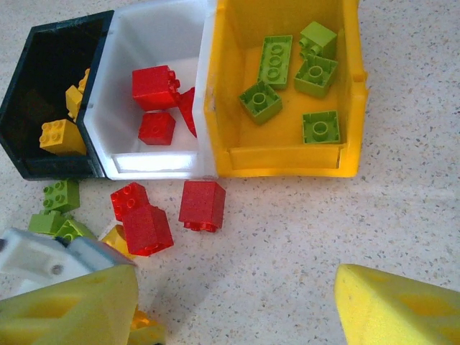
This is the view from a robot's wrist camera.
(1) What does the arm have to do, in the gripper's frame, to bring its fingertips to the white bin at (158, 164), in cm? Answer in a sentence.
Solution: It's 7.2 centimeters left, 3.8 centimeters down and 17.9 centimeters forward in the gripper's frame.
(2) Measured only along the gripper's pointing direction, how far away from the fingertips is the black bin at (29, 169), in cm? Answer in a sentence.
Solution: To be level with the black bin at (29, 169), the gripper must still advance 22.1 centimeters.
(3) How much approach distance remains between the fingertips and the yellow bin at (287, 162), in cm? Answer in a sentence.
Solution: Ignoring sideways offset, the yellow bin at (287, 162) is ahead of the fingertips along the tool axis by 14.8 centimeters.
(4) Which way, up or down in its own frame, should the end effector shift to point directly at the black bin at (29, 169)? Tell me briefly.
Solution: It's down in the gripper's frame.
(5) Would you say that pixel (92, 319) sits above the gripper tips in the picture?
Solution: Nope.
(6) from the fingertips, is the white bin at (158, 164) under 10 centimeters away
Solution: Nope.
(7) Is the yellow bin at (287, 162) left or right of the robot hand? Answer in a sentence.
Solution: The lateral correction needed for the yellow bin at (287, 162) is to the right.
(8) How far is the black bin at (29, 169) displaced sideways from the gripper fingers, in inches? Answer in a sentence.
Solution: In the left-right direction, the black bin at (29, 169) is displaced from the claw by 9.2 inches left.
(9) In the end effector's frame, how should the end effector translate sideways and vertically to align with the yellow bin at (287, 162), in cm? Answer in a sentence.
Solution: It's 4.5 centimeters right and 2.2 centimeters down in the gripper's frame.
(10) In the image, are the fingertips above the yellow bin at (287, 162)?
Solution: Nope.
